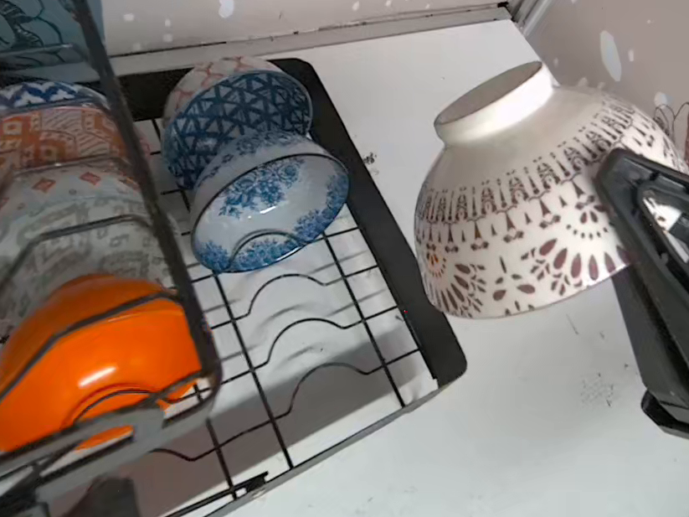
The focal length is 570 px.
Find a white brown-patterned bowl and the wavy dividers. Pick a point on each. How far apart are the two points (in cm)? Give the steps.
White brown-patterned bowl: pixel (507, 209), depth ≈ 18.9 cm
Wavy dividers: pixel (306, 322), depth ≈ 42.4 cm
Offset across the image ≈ 14.3 cm
Depth offset = 42.4 - 18.9 = 23.5 cm
Total distance = √(offset across the image² + depth offset²) = √(14.3² + 23.5²) = 27.5 cm
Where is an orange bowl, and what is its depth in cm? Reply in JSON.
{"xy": [89, 359], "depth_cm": 28.5}
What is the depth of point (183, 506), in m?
0.348
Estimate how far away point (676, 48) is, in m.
0.698
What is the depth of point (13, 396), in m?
0.273
